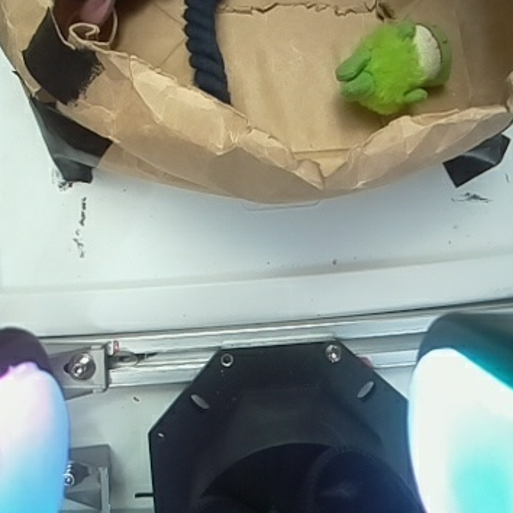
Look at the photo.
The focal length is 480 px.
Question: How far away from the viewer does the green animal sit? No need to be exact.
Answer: ~0.25 metres

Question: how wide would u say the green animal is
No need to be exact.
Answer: ~0.06 metres

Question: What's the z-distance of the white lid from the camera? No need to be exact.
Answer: ~0.28 metres

